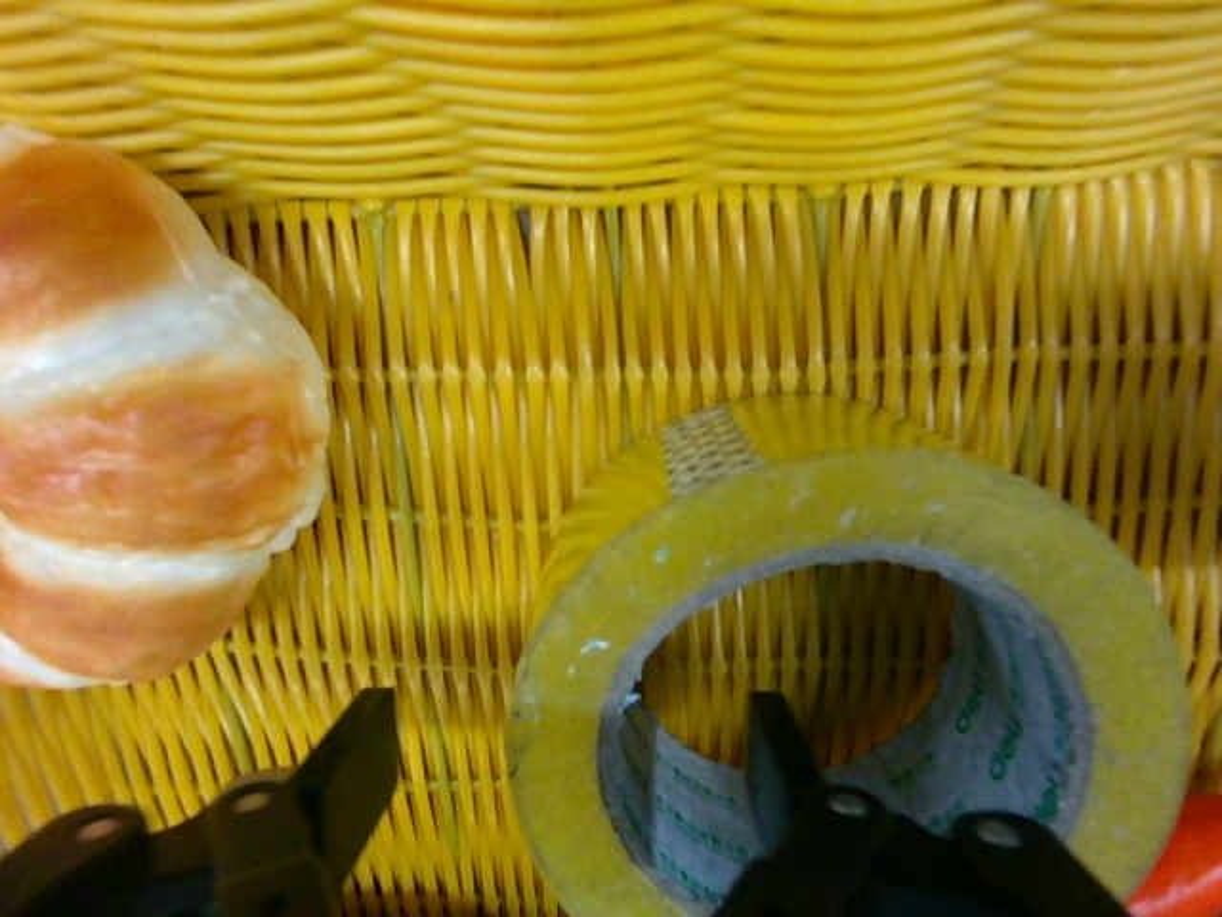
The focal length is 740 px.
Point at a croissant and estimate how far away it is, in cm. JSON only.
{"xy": [142, 409], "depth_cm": 10.9}
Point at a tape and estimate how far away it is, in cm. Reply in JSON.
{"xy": [850, 658], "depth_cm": 17.1}
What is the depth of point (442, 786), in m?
0.180
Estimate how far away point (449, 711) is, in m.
0.175
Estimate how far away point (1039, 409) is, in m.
0.155
